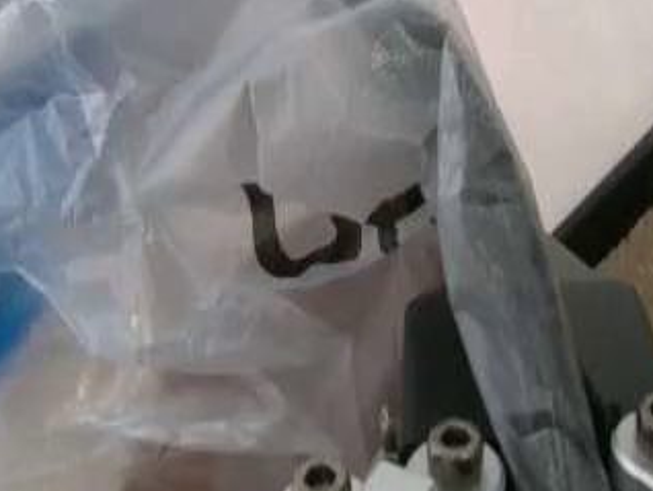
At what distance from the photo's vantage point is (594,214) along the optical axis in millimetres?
503

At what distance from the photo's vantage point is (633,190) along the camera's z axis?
49.8cm

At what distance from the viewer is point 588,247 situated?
513mm

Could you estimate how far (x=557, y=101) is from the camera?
1.519 feet
